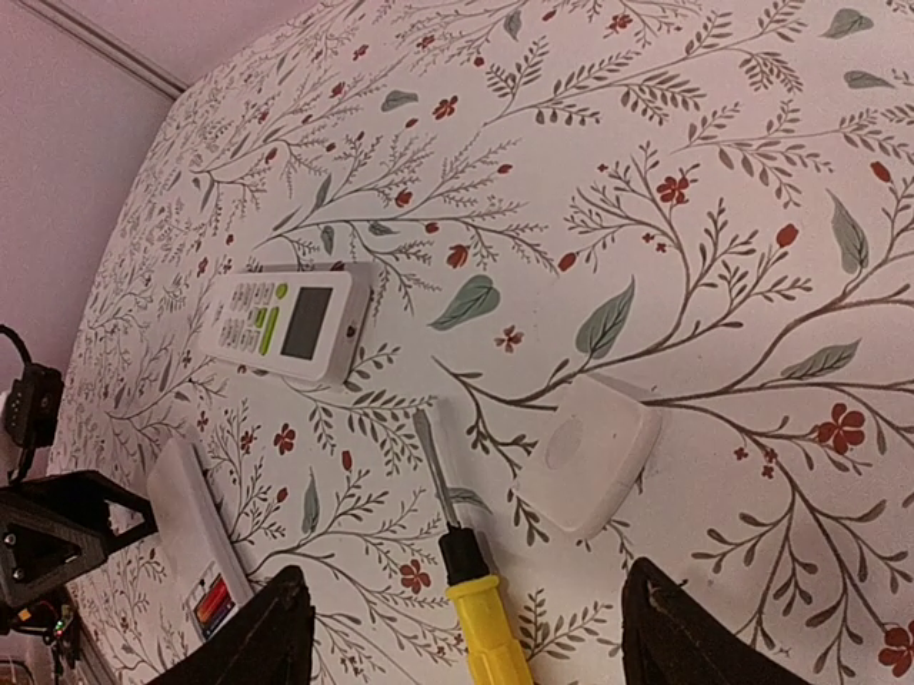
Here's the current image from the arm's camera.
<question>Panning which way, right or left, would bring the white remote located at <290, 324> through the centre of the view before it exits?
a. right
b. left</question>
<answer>b</answer>
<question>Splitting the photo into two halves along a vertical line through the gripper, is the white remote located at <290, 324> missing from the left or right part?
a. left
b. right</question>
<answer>b</answer>
